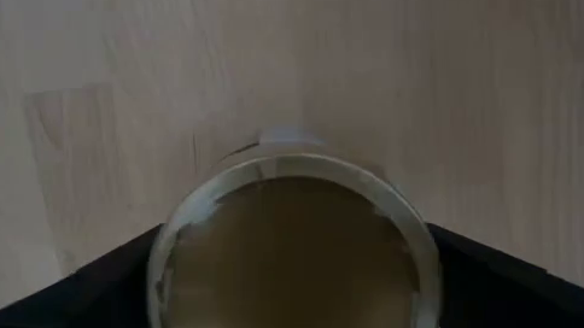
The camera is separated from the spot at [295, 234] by 8 cm.
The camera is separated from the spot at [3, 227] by 18 cm.
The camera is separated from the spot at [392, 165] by 19 cm.
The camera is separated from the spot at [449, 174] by 19 cm.
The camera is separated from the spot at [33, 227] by 18 cm.
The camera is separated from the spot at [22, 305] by 6 cm.
